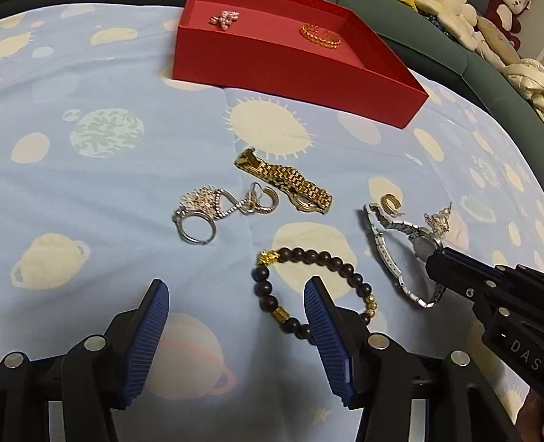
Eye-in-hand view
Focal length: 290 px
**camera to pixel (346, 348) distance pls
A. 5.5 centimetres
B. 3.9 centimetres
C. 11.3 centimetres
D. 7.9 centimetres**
D.

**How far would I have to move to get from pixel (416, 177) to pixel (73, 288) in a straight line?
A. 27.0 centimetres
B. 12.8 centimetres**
A.

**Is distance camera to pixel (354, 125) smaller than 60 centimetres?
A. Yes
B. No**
A.

